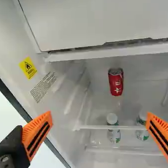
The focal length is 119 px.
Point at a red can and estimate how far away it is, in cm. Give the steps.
Location: (115, 82)
Edges: (115, 68), (115, 96)
Apparent size = 96 - 68 = 28 px
Real size ~ 10.7 cm
Distance from the camera = focal length * real size / apparent size = 119 * 10.7 / 28 = 45.5 cm
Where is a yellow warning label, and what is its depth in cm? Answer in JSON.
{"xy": [29, 67], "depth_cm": 21.8}
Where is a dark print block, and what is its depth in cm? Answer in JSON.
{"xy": [42, 87], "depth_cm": 25.4}
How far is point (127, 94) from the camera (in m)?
0.611
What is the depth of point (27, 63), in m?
0.215
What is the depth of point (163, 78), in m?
0.533
